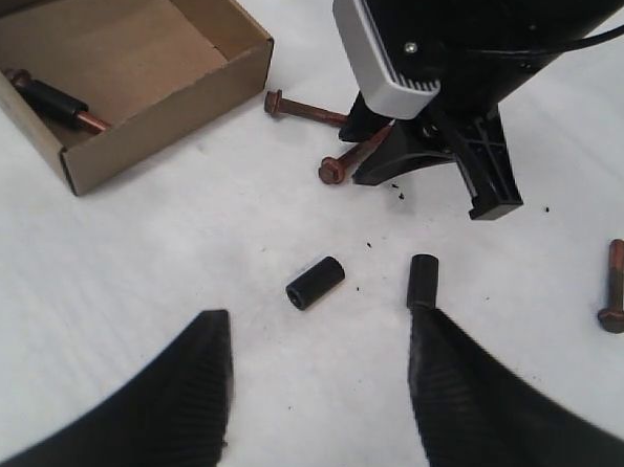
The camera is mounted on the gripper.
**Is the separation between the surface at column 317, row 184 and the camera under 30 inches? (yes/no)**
Yes.

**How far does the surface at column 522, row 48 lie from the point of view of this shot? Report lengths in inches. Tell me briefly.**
Looks like 7.9 inches.

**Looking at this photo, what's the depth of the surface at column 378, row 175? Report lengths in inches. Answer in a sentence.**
The surface at column 378, row 175 sits about 12.4 inches away.

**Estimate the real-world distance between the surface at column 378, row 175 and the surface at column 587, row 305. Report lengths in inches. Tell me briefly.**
7.0 inches

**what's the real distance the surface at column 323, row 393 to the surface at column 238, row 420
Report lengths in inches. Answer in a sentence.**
I'd say 1.9 inches.

